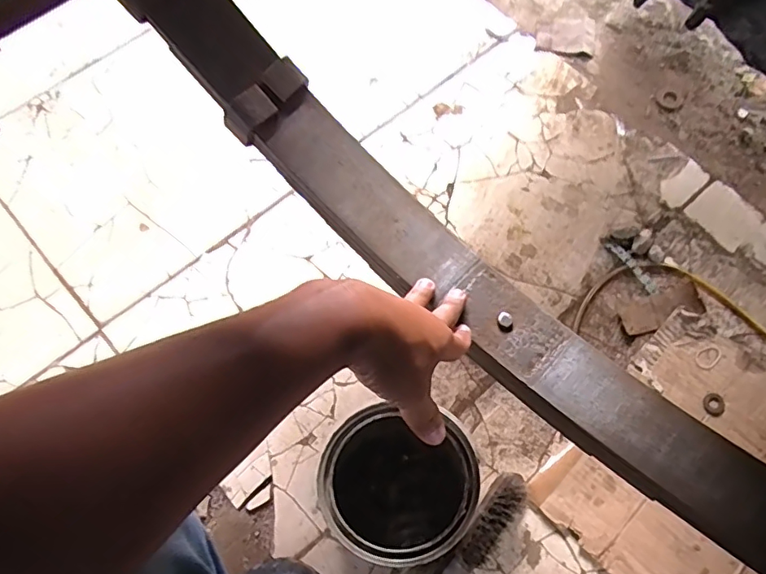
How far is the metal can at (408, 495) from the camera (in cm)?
57.1
